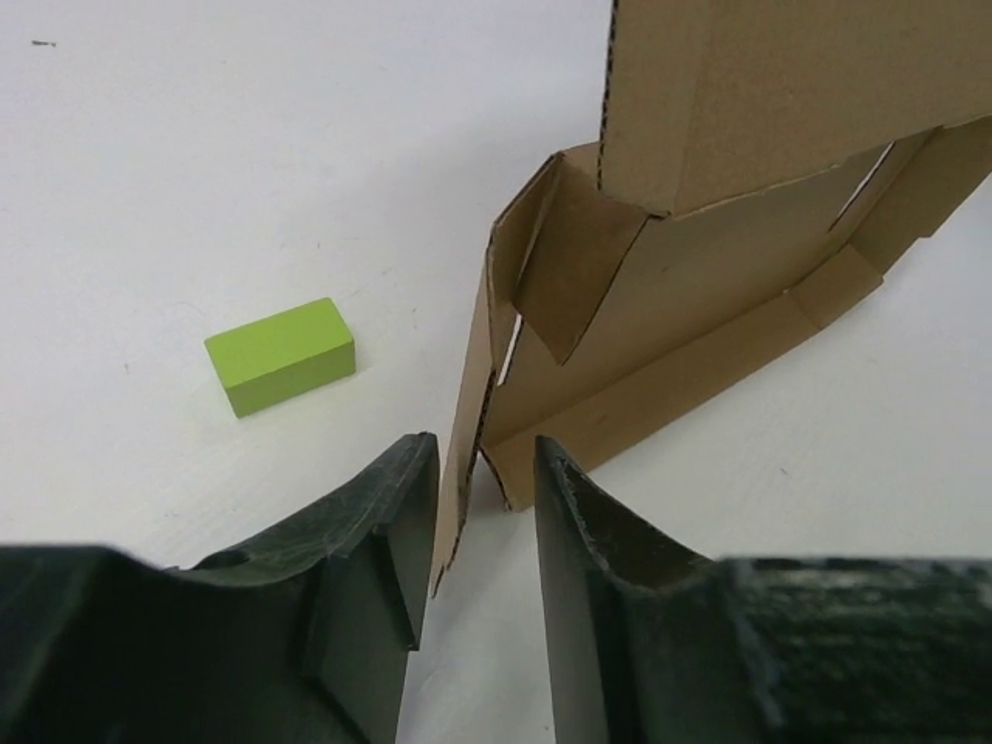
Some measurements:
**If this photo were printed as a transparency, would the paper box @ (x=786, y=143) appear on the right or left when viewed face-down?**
Left

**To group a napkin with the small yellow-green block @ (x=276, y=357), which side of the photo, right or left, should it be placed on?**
Left

